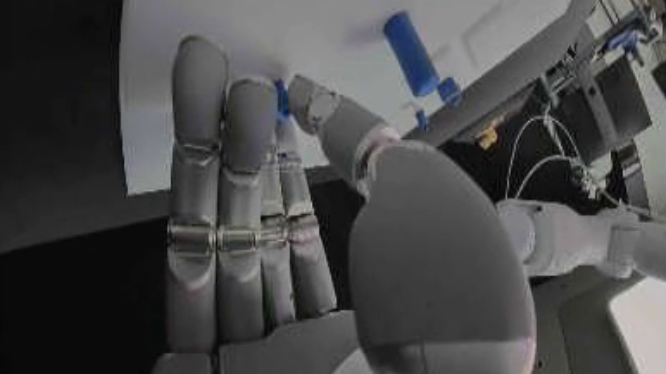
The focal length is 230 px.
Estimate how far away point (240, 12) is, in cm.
7.8
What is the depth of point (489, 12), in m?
0.154
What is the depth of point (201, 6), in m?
0.067
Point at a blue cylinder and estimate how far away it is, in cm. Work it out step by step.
Location: (399, 30)
Edge pixels: (393, 16), (429, 93)
Size in pixels = √((429 - 393)² + (93 - 16)²) = 85 px
Physical size ≈ 3.9 cm
Distance = focal length × physical size / size in pixels = 230 × 3.9 / 85 = 10.6 cm
